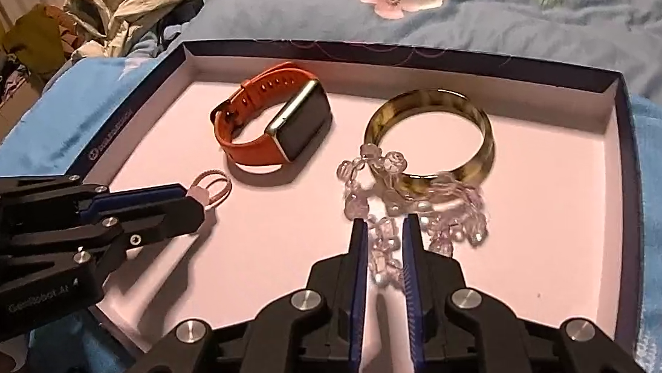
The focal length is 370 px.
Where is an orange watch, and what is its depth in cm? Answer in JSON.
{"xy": [305, 114], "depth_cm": 18.8}
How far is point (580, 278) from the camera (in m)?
0.123
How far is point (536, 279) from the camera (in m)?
0.128
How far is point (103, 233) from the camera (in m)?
0.111
